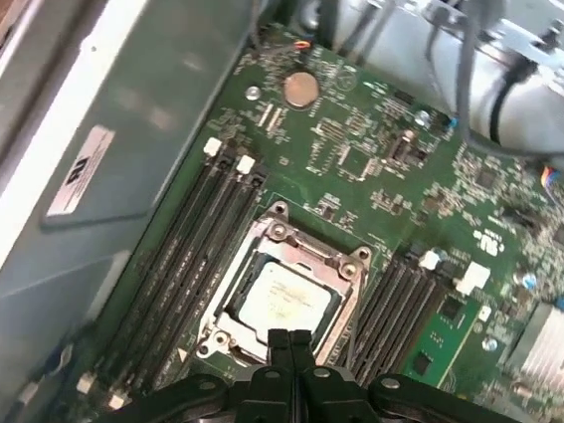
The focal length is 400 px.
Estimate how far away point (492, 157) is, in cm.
23.4
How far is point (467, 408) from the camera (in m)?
0.096
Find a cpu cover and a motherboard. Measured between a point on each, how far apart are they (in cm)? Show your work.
Cpu cover: pixel (312, 246), depth ≈ 22.5 cm
Motherboard: pixel (367, 151), depth ≈ 23.3 cm
Offset in the image plane ≈ 6.4 cm
Depth offset = 23.3 − 22.5 = 0.8 cm
Straight-line distance = √(offset in the image plane² + depth offset²) = √(6.4² + 0.8²) = 6.4 cm
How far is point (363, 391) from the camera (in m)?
0.103
